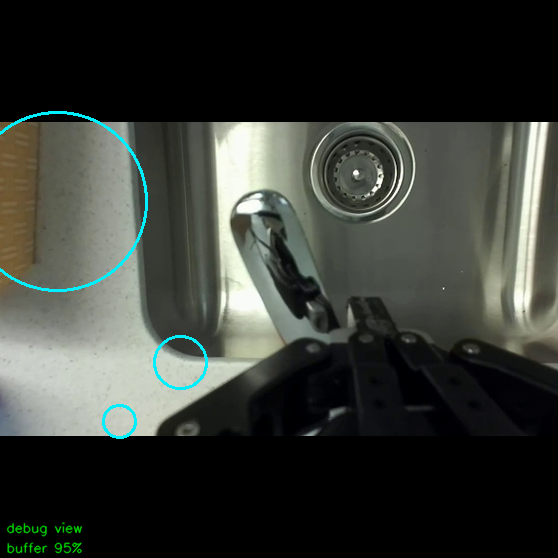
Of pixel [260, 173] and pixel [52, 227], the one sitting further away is pixel [260, 173].
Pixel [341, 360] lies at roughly 12.3 cm from the camera.
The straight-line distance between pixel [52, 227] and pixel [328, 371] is 27.2 cm.
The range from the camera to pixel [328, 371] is 12.1 cm.
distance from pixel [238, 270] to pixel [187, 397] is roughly 16.4 cm
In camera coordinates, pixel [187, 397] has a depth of 31.6 cm.
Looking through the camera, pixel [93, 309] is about 31.0 cm away.
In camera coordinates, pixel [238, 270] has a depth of 43.7 cm.
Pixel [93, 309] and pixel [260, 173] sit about 22.3 cm from each other.
